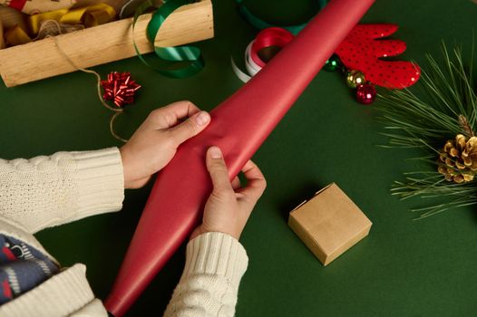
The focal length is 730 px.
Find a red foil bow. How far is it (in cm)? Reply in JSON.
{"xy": [120, 88], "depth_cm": 118.4}
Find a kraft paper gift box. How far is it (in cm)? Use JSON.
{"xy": [329, 223], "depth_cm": 105.8}
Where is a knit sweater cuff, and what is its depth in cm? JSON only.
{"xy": [99, 181], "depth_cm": 103.7}
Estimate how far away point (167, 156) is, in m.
1.05
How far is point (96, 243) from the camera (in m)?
1.07
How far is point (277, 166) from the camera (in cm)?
114.6
